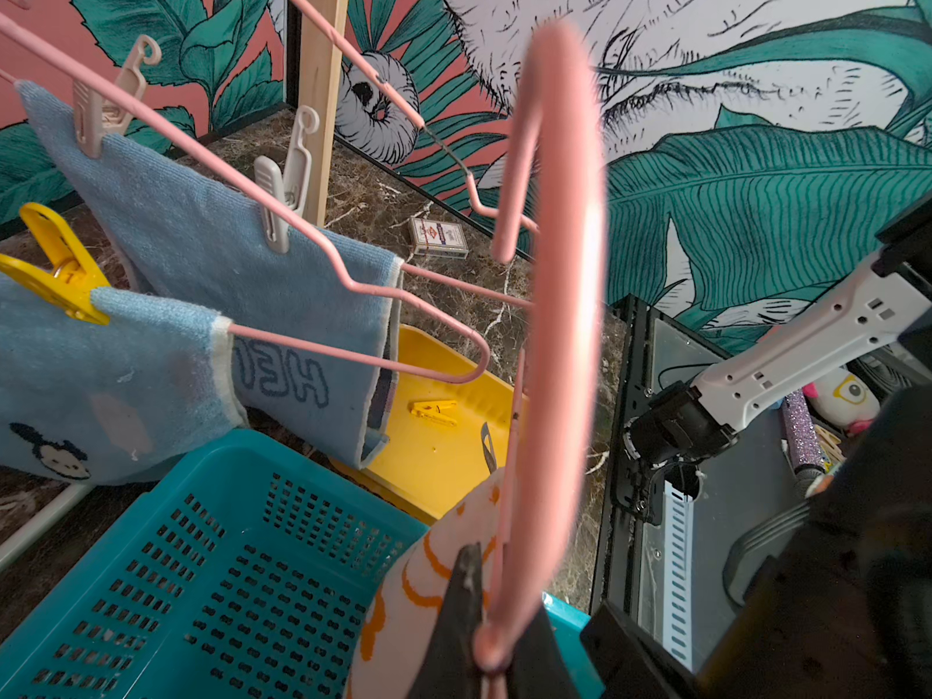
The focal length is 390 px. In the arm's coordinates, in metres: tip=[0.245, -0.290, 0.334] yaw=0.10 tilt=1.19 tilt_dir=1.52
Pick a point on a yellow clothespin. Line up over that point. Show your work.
Yellow clothespin: pixel (64, 287)
Going straight down, the gripper lands at: (350, 647)
Error right in the image ≈ -0.155 m
Error up in the image ≈ 0.091 m
Image right, in the arm's axes = (cos(yaw), sin(yaw)) = (cos(0.10), sin(0.10)) = (0.995, 0.100)
Image up, in the arm's axes = (-sin(yaw), cos(yaw)) = (-0.100, 0.995)
Move = error right × image right + error up × image up = -0.155 × (0.995, 0.100) + 0.091 × (-0.100, 0.995) = (-0.163, 0.075) m
Target = tip + move = (0.245, -0.290) + (-0.163, 0.075) = (0.082, -0.215) m
Length of the move = √((-0.163)² + 0.075²) = 0.179 m
Lined up before moving (within 0.02 m)? 0.179 ≥ 0.02, so no
